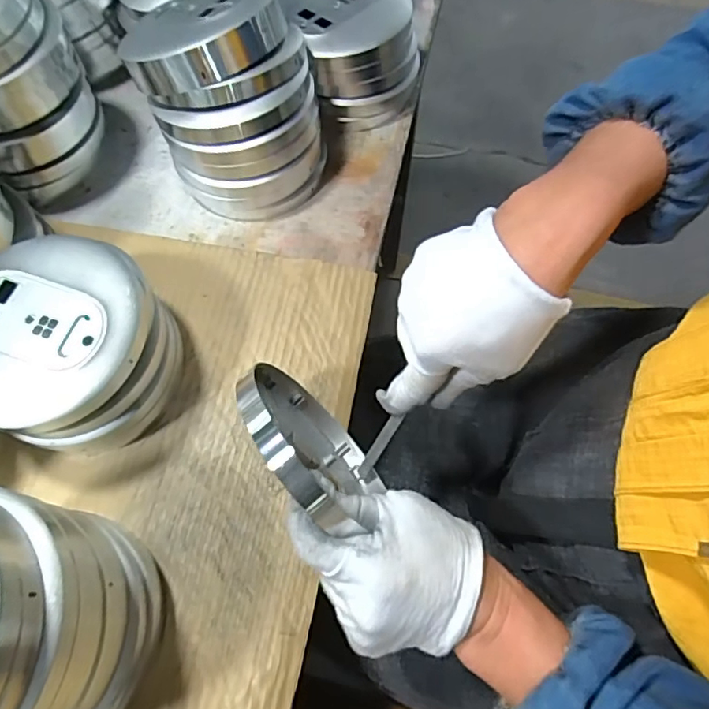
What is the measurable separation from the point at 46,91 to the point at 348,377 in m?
0.351

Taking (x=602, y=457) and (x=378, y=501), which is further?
(x=602, y=457)

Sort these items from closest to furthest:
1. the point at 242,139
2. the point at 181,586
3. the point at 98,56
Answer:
the point at 181,586 → the point at 242,139 → the point at 98,56

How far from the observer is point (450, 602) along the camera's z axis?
0.935ft

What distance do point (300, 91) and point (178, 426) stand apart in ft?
0.932

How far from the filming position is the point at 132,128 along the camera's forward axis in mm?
519

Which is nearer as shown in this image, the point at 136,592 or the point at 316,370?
the point at 136,592

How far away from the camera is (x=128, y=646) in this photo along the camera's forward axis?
12.43 inches

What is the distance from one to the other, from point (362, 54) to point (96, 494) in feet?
1.381

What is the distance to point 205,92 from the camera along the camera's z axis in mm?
393

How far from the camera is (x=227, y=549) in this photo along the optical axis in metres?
0.374

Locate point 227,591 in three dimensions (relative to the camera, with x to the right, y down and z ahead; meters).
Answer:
(-0.086, 0.158, 0.364)

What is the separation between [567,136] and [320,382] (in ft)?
0.785

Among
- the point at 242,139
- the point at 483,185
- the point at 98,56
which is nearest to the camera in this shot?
the point at 242,139

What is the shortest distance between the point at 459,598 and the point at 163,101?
0.399 metres

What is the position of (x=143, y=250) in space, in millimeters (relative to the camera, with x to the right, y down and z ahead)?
(-189, -93, 463)

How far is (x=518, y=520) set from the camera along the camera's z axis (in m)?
0.379

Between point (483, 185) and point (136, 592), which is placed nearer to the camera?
point (136, 592)

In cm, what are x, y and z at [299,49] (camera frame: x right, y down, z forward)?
(-4.6, -24.9, 42.1)

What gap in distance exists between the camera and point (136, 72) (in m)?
0.394

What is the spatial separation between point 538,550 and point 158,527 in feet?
0.871

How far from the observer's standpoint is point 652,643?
0.332 meters

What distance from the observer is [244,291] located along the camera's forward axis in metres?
0.447
